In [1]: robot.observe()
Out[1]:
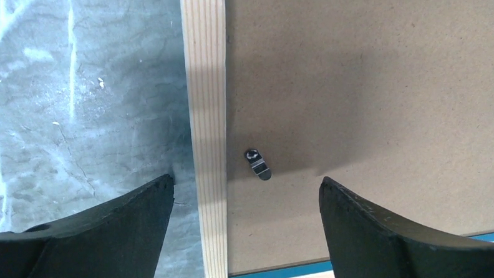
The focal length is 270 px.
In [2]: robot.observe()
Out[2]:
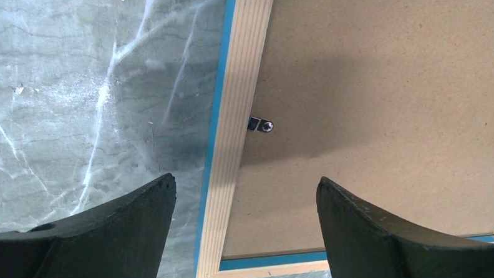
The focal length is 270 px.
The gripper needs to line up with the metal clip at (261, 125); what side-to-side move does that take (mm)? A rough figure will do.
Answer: right by 9 millimeters
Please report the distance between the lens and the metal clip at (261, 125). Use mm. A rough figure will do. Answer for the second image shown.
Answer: 153 millimeters
